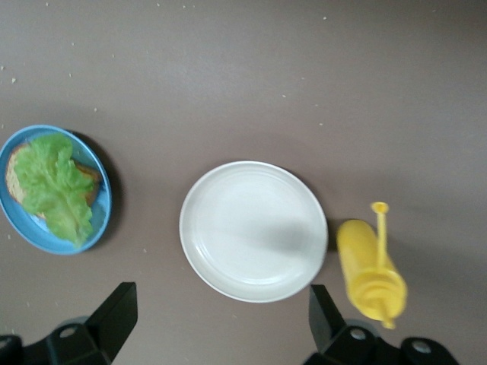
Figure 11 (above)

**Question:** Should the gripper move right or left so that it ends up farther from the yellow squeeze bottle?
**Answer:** left

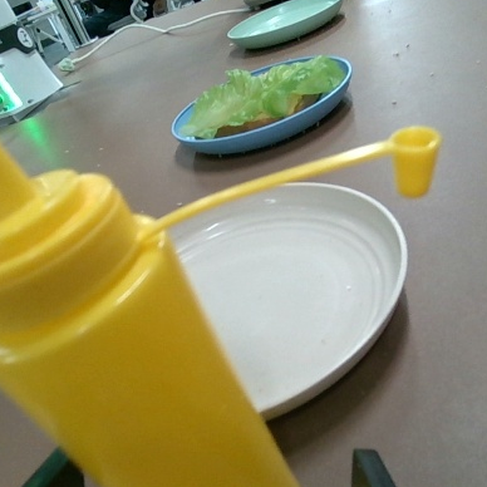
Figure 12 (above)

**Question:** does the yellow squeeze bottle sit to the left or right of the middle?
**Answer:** left

